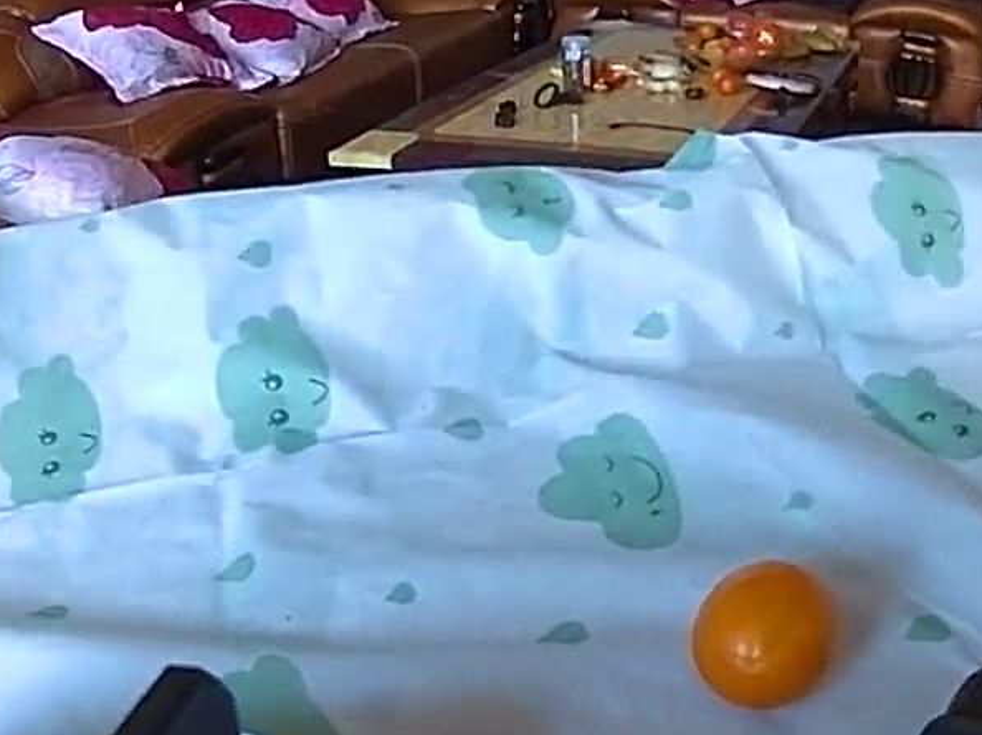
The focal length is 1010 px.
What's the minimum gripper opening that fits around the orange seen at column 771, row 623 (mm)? 36 mm
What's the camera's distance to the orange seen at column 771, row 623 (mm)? 240 mm
